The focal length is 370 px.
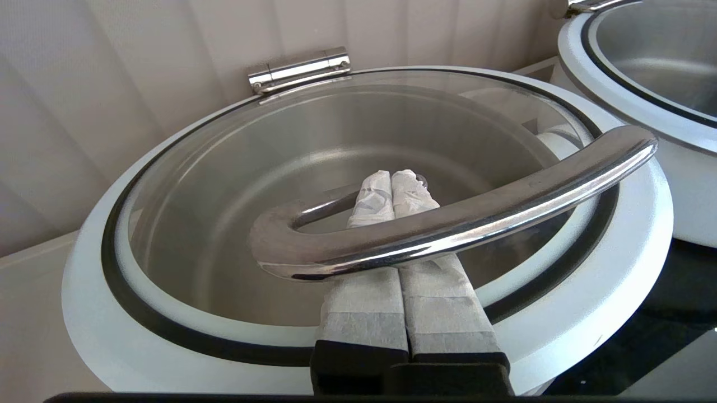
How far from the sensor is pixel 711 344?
0.988ft

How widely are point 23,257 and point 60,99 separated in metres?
0.17

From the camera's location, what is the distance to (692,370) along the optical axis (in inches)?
11.39

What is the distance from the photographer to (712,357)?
294mm

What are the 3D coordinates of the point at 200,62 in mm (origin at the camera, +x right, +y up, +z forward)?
(-169, 154, 379)

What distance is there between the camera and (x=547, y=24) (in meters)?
0.59

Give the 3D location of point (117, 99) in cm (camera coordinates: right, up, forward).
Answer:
(-24.7, 11.1, 36.3)

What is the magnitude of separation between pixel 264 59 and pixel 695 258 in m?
0.49

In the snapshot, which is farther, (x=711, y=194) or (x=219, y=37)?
(x=219, y=37)

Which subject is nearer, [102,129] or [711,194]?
[711,194]

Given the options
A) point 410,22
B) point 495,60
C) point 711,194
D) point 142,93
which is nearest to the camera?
point 711,194

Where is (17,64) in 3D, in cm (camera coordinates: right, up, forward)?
(-30.4, 12.7, 31.5)

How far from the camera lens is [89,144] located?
0.37 metres

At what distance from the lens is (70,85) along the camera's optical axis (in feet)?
1.11

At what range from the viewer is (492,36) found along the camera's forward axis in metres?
0.55

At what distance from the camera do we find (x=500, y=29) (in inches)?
21.45

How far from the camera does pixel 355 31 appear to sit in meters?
0.43

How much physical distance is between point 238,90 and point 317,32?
0.373 ft

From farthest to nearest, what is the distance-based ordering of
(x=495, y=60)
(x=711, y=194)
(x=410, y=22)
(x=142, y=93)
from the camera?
1. (x=495, y=60)
2. (x=410, y=22)
3. (x=142, y=93)
4. (x=711, y=194)

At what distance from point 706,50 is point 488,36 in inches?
11.44

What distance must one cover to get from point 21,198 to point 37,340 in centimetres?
14.9

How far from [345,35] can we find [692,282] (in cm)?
44.3

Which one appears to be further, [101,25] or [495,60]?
[495,60]
